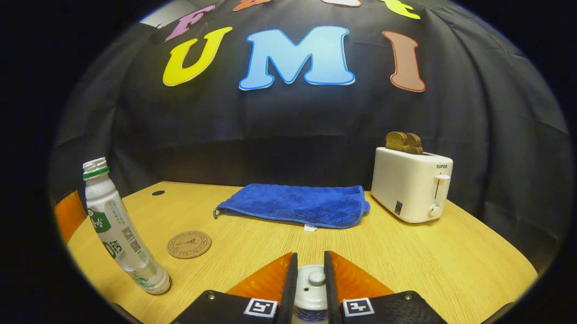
the spot at (326,61) depth from viewpoint ... 51.1 centimetres
the spot at (283,242) depth from viewpoint ... 28.2 centimetres
the spot at (454,215) depth from viewpoint ... 28.1 centimetres
the spot at (383,128) depth from viewpoint ... 53.7 centimetres
the spot at (434,179) depth from viewpoint ... 26.8 centimetres
the spot at (359,201) depth from viewpoint ... 38.8 centimetres
the spot at (383,128) distance from the spot at (283,242) ... 52.2 centimetres
